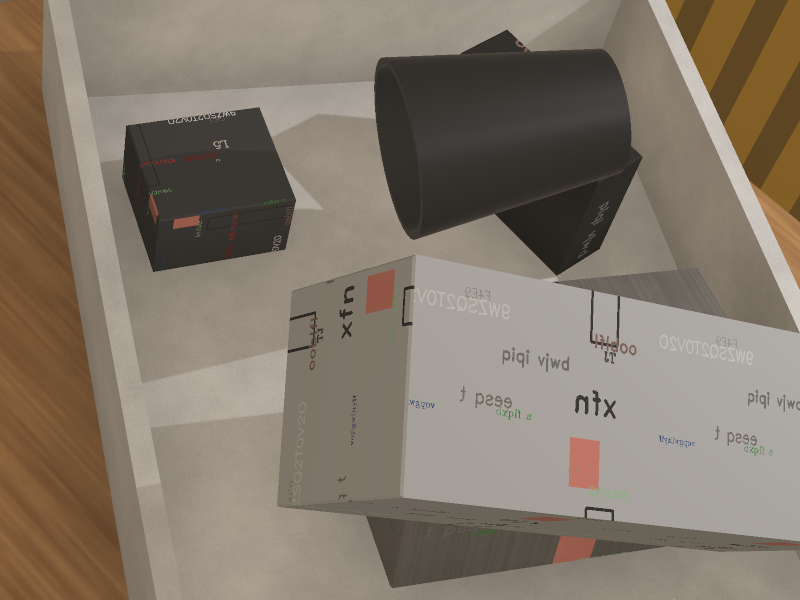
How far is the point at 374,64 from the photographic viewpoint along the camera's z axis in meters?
0.831

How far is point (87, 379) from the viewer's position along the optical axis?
2.327 ft

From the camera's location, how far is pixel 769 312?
725 millimetres

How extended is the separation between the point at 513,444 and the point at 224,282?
10.49 inches

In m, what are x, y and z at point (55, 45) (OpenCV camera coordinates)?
(-0.152, -0.112, 0.722)

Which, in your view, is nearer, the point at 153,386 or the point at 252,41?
the point at 153,386

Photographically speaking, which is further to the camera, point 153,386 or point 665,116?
point 665,116

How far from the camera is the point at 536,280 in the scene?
1.741 feet

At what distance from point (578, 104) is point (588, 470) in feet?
0.682

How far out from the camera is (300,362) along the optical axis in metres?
0.555

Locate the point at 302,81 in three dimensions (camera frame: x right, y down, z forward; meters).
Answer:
(-0.049, -0.111, 0.829)

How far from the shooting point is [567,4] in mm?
830

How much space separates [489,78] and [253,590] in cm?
23.2

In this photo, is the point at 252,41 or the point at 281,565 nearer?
the point at 281,565

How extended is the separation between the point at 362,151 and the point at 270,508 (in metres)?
0.208

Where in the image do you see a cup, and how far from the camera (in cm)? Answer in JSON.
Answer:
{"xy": [495, 131], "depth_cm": 67.5}

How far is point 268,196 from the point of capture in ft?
2.409

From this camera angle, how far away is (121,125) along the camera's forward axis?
0.793m
